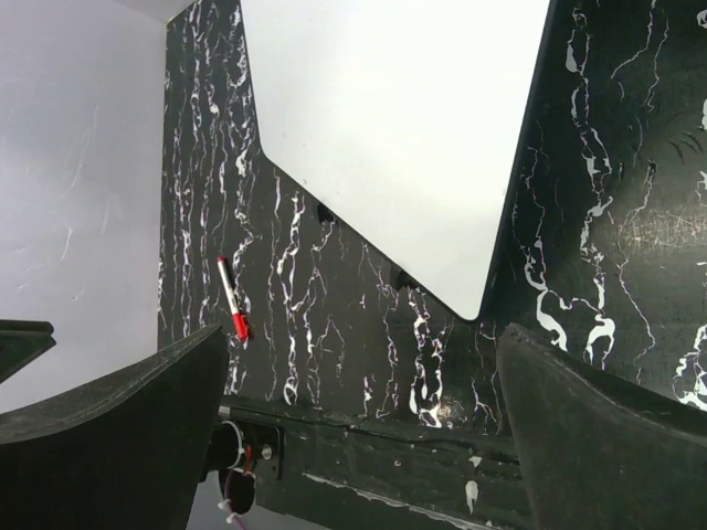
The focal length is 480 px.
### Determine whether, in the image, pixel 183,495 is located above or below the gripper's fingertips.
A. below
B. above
A. below

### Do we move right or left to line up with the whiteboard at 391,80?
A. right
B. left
A. right

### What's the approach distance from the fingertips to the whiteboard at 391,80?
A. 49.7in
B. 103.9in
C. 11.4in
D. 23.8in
C. 11.4in

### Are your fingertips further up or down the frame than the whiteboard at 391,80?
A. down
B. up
A. down

